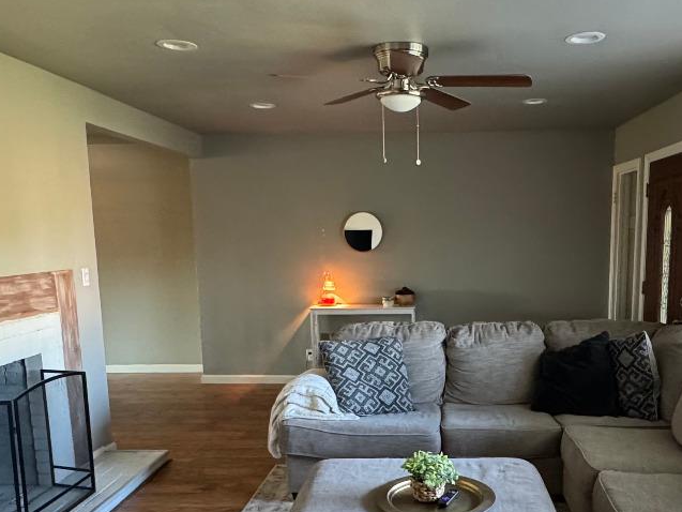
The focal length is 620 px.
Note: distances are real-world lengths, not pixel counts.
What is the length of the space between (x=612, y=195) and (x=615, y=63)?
7.89 feet

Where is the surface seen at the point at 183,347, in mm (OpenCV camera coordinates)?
(-1623, 1032, 6814)

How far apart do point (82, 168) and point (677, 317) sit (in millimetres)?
3944

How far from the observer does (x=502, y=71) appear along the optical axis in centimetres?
360

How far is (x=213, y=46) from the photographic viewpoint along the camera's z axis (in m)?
3.19

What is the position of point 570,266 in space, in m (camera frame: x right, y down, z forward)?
(2.20, 0.12, 5.66)

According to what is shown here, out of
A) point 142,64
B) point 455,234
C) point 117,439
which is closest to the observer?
point 142,64

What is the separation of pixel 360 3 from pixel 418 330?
2.02m

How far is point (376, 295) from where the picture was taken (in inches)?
235

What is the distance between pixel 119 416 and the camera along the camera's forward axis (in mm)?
5254

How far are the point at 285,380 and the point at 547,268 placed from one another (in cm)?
276

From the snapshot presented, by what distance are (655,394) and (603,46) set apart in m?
1.83

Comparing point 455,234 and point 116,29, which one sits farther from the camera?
point 455,234

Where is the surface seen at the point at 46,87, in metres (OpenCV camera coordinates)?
(-1.57, -0.88, 3.79)

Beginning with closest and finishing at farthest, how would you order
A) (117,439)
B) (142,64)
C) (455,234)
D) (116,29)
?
(116,29) < (142,64) < (117,439) < (455,234)

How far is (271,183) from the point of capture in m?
6.09

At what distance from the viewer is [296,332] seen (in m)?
6.12

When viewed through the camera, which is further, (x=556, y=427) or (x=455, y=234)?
(x=455, y=234)

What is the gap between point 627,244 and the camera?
5.05 metres

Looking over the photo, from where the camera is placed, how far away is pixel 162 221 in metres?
6.80

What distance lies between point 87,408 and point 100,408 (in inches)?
12.7

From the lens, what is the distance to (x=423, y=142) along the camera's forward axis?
229 inches

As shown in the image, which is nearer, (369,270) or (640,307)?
(640,307)
